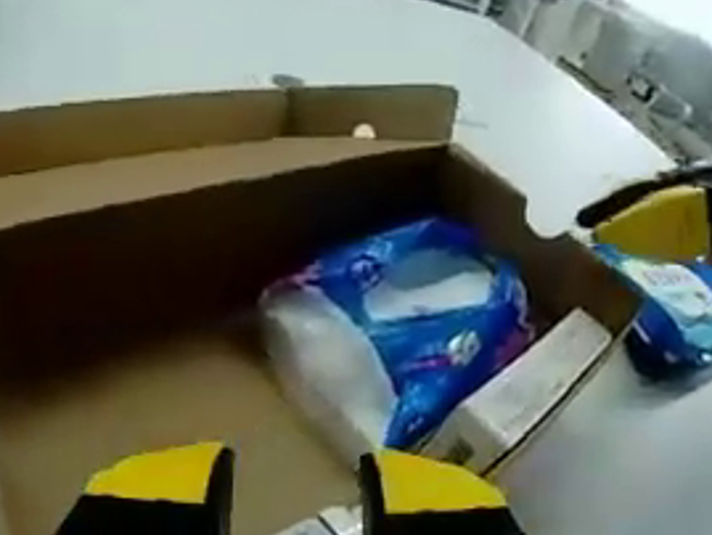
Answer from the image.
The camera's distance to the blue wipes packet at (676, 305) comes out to 370 mm.
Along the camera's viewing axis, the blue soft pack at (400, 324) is 254 mm out.
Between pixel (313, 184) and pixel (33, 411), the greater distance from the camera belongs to pixel (313, 184).
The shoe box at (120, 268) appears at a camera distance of 214 mm.
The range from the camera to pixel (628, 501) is 277 mm.
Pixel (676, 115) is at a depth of 2443 mm.
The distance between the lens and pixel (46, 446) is 197 mm.
